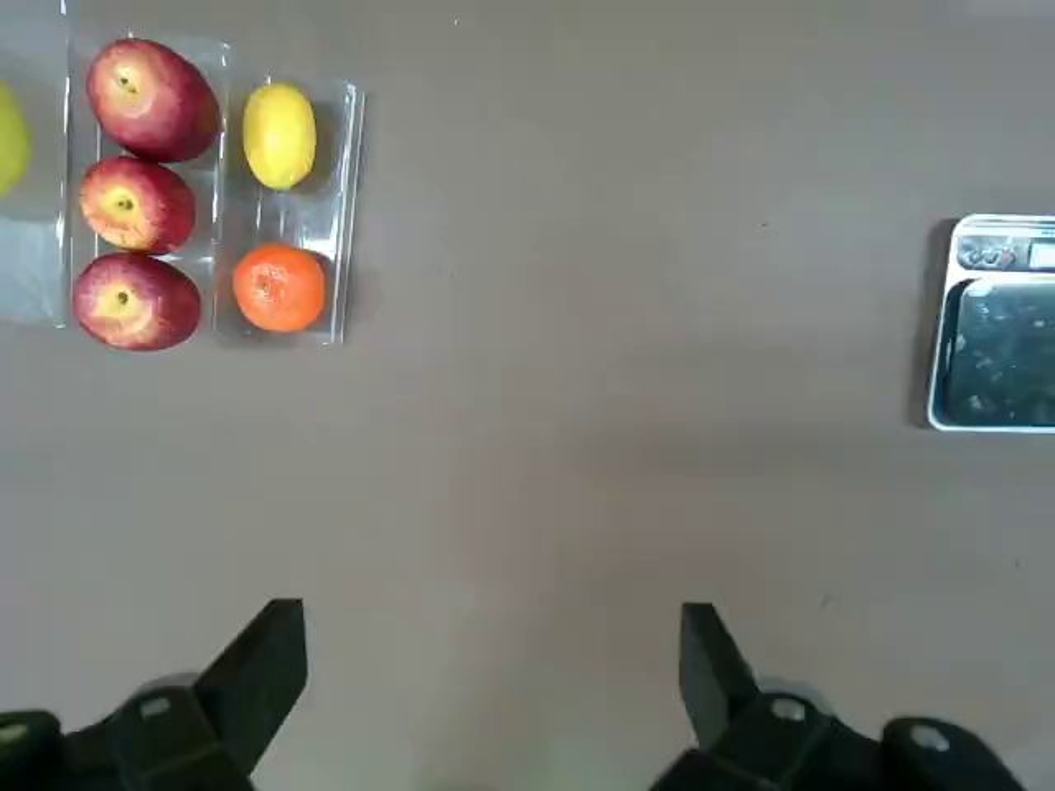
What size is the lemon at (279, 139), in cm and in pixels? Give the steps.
True size ≈ 8.0 cm
Opposite edges: (279, 83), (279, 188)
Size in pixels = 188 - 83 = 105 px
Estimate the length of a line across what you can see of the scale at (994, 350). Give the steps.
True size ≈ 20.5 cm
Opposite edges: (991, 215), (991, 430)
Size in pixels = 430 - 215 = 215 px
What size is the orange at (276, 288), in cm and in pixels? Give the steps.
True size ≈ 7.2 cm
Opposite edges: (234, 288), (325, 288)
Size in pixels = 325 - 234 = 91 px
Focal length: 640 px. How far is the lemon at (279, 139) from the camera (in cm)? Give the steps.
Distance = focal length × true size / size in pixels = 640 × 8.0 / 105 = 48.8 cm
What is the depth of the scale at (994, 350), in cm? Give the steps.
Distance = focal length × true size / size in pixels = 640 × 20.5 / 215 = 61.0 cm
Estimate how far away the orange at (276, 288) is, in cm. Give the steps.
Distance = focal length × true size / size in pixels = 640 × 7.2 / 91 = 50.6 cm
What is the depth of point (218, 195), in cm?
57.8
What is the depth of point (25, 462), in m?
0.64
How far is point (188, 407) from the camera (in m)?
0.63
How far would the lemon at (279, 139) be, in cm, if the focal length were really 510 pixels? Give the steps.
Distance = focal length × true size / size in pixels = 510 × 8.0 / 105 = 38.9 cm
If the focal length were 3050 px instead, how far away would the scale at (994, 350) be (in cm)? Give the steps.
Distance = focal length × true size / size in pixels = 3050 × 20.5 / 215 = 290.8 cm
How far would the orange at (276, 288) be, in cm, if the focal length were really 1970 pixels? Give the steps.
Distance = focal length × true size / size in pixels = 1970 × 7.2 / 91 = 155.9 cm
